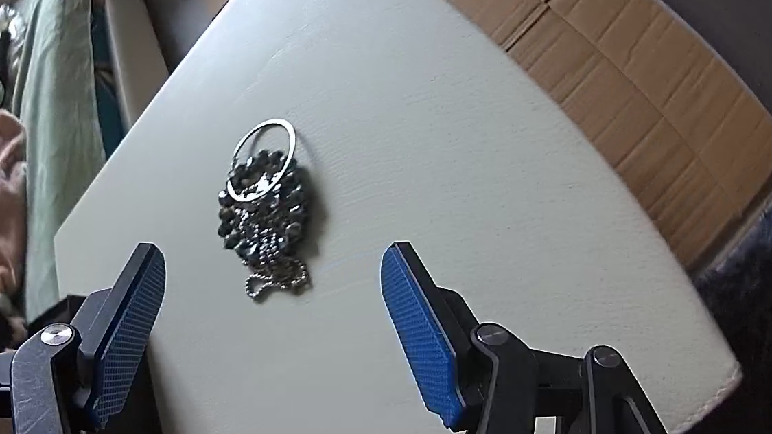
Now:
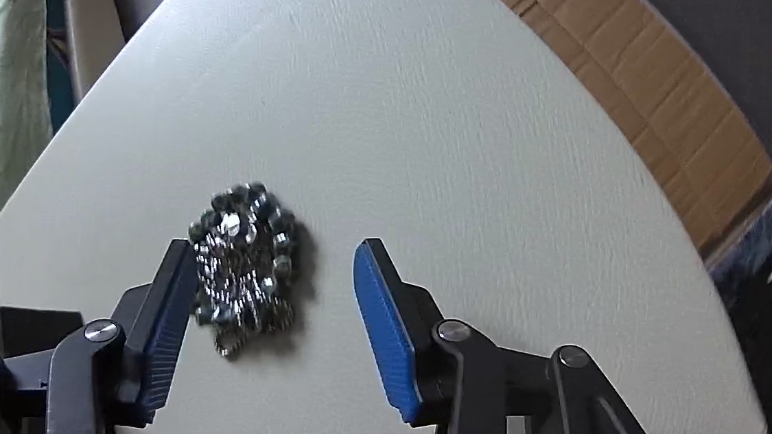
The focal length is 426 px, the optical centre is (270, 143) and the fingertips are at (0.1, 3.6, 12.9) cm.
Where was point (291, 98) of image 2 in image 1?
[315, 111]
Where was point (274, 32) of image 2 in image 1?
[300, 58]
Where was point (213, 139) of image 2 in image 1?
[252, 149]
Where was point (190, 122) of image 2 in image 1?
[233, 135]
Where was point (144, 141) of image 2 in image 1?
[195, 153]
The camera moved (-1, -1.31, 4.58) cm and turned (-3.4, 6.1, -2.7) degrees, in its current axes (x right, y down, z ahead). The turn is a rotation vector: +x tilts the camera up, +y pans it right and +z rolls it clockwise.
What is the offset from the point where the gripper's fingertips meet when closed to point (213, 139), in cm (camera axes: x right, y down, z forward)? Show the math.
In image 1: (252, 149)
Lens distortion: too large to triangulate
Depth: about 20.6 cm
Right of the camera = (x - centre x) * depth / focal length = (213 - 270) * 20.6 / 426 = -2.8 cm
Down from the camera = (y - centre y) * depth / focal length = (139 - 143) * 20.6 / 426 = -0.2 cm
Offset = (right, down, depth) - fingertips = (-2.8, -0.2, 20.6) - (0.1, 3.6, 12.9) = (-2.9, -3.8, 7.7) cm
If I closed now, would that point be between the fingertips? no
